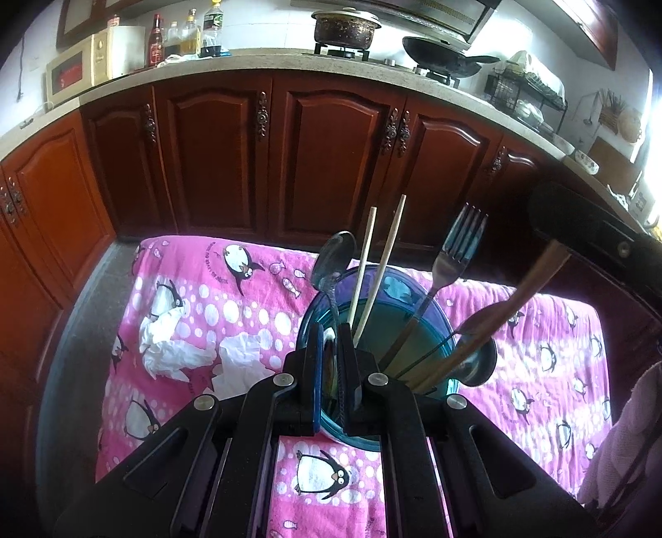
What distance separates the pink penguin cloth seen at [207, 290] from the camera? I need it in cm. ~26.7cm
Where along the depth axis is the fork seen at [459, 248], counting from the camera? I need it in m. ~0.159m
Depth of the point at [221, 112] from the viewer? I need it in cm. ~62.5cm
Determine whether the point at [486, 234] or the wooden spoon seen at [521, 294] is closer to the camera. the wooden spoon seen at [521, 294]
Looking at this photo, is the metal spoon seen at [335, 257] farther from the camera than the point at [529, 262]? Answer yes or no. no
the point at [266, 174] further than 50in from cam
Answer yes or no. no
